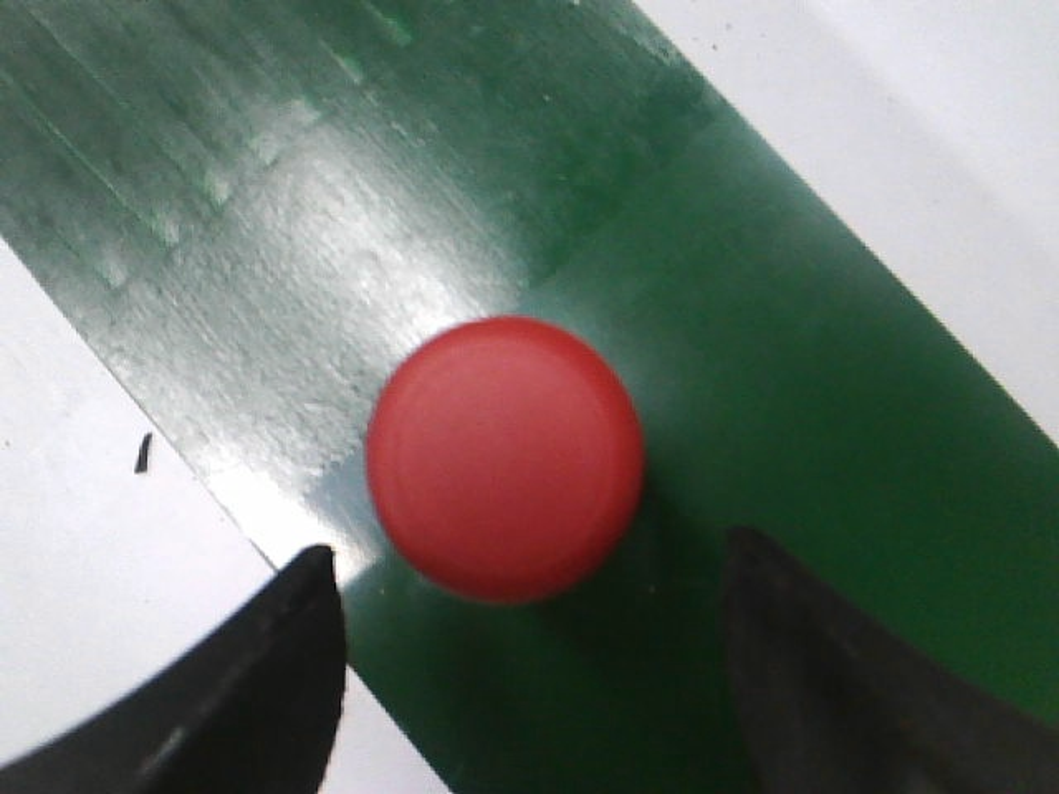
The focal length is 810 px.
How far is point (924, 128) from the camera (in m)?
0.261
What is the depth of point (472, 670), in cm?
17.8
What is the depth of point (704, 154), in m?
0.189
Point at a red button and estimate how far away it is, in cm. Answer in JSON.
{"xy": [505, 442], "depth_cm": 12.0}
